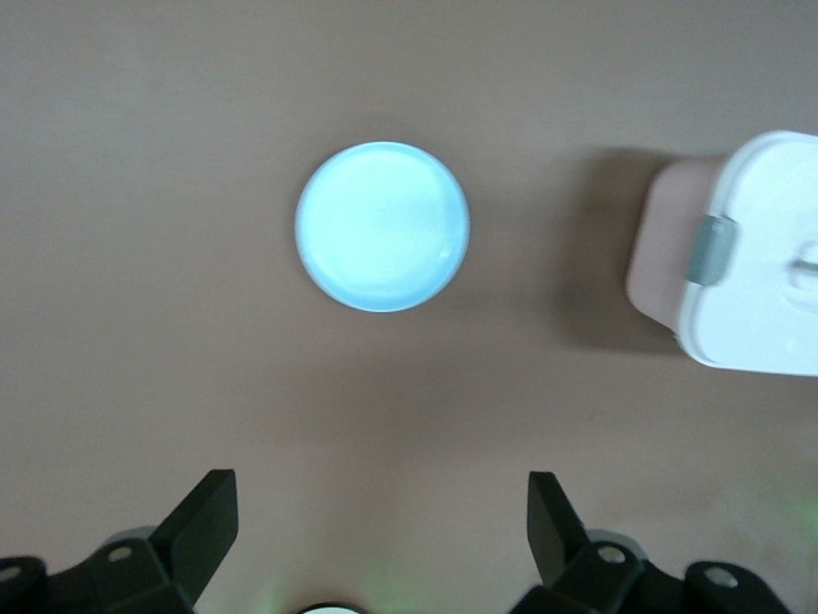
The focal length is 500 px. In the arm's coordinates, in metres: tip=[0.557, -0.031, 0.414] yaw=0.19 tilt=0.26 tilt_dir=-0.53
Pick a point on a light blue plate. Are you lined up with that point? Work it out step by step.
Light blue plate: at (381, 218)
Spot straight below the gripper: (332, 277)
Gap right in the image ~ 0.058 m
Gap up in the image ~ 0.064 m
Image right, in the arm's axes = (cos(yaw), sin(yaw)) = (cos(0.19), sin(0.19)) = (0.982, 0.189)
Image up, in the arm's axes = (-sin(yaw), cos(yaw)) = (-0.189, 0.982)
Move = gap right * image right + gap up * image up = 0.058 * (0.982, 0.189) + 0.064 * (-0.189, 0.982) = (0.045, 0.074) m
New position = tip + move = (0.557, -0.031) + (0.045, 0.074) = (0.602, 0.043) m
Length of the move = sqrt(0.045**2 + 0.074**2) = 0.087 m
Lined up (within 0.02 m)? 0.087 >= 0.02, so no
